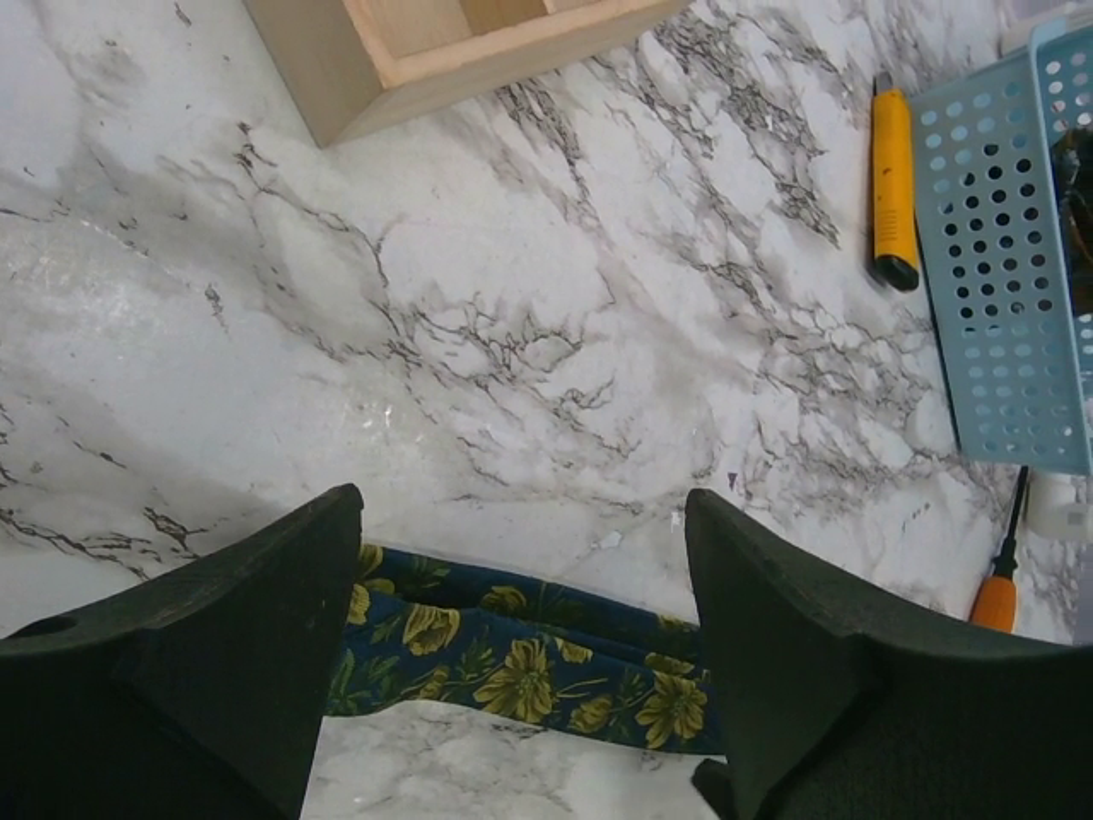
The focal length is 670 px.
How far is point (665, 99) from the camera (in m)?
0.317
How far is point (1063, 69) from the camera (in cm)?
51.7
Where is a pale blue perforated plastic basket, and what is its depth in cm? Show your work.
Pixel: (1015, 351)
Edge pixels: (1002, 60), (1002, 460)
Span in pixels = 460 - 60 = 400 px
Real span ≈ 26.7 cm
Distance = focal length × real span / span in pixels = 670 × 26.7 / 400 = 44.7 cm
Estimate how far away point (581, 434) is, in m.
0.288
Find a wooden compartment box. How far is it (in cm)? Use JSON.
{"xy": [366, 64], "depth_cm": 17.6}
